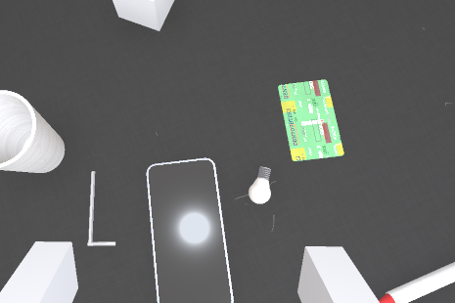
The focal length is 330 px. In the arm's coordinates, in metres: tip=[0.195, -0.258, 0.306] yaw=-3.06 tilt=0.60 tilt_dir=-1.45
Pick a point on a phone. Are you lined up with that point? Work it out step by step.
Phone: at (188, 239)
Going straight down, the gripper lands at: (193, 239)
Gap right in the image ≈ -0.005 m
Gap up in the image ≈ -0.001 m
Image right, in the arm's axes = (cos(yaw), sin(yaw)) = (cos(-3.06), sin(-3.06)) = (-0.997, -0.082)
Image up, in the arm's axes = (-sin(yaw), cos(yaw)) = (0.082, -0.997)
Move = gap right × image right + gap up × image up = -0.005 × (-0.997, -0.082) + (-0.001) × (0.082, -0.997) = (0.005, 0.001) m
Target = tip + move = (0.195, -0.258) + (0.005, 0.001) = (0.200, -0.257) m
Length of the move = √(0.005² + 0.001²) = 0.005 m
Lined up (within 0.02 m)? 0.005 < 0.02, so yes
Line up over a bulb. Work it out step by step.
Bulb: at (260, 187)
Going straight down, the gripper lands at: (193, 239)
Gap right in the image ≈ 0.064 m
Gap up in the image ≈ 0.051 m
Image right, in the arm's axes = (cos(yaw), sin(yaw)) = (cos(-3.06), sin(-3.06)) = (-0.997, -0.082)
Image up, in the arm's axes = (-sin(yaw), cos(yaw)) = (0.082, -0.997)
Move = gap right × image right + gap up × image up = 0.064 × (-0.997, -0.082) + 0.051 × (0.082, -0.997) = (-0.060, -0.056) m
Target = tip + move = (0.195, -0.258) + (-0.060, -0.056) = (0.135, -0.314) m
Length of the move = √((-0.060)² + (-0.056)²) = 0.082 m
Lined up to begin with (within 0.02 m)? 0.082 ≥ 0.02, so no
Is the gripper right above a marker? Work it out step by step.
Marker: at (439, 278)
Going straight down, the gripper lands at: (193, 239)
Gap right in the image ≈ 0.223 m
Gap up in the image ≈ -0.029 m
Image right, in the arm's axes = (cos(yaw), sin(yaw)) = (cos(-3.06), sin(-3.06)) = (-0.997, -0.082)
Image up, in the arm's axes = (-sin(yaw), cos(yaw)) = (0.082, -0.997)
Move = gap right × image right + gap up × image up = 0.223 × (-0.997, -0.082) + (-0.029) × (0.082, -0.997) = (-0.225, 0.011) m
Target = tip + move = (0.195, -0.258) + (-0.225, 0.011) = (-0.030, -0.247) m
Length of the move = √((-0.225)² + 0.011²) = 0.225 m
Lined up (within 0.02 m)? 0.225 ≥ 0.02, so no
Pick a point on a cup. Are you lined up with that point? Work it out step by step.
Cup: at (7, 134)
Going straight down, the gripper lands at: (193, 239)
Gap right in the image ≈ -0.186 m
Gap up in the image ≈ 0.098 m
Image right, in the arm's axes = (cos(yaw), sin(yaw)) = (cos(-3.06), sin(-3.06)) = (-0.997, -0.082)
Image up, in the arm's axes = (-sin(yaw), cos(yaw)) = (0.082, -0.997)
Move = gap right × image right + gap up × image up = -0.186 × (-0.997, -0.082) + 0.098 × (0.082, -0.997) = (0.193, -0.082) m
Target = tip + move = (0.195, -0.258) + (0.193, -0.082) = (0.388, -0.340) m
Length of the move = √(0.193² + (-0.082)²) = 0.210 m
Lined up (within 0.02 m)? 0.210 ≥ 0.02, so no
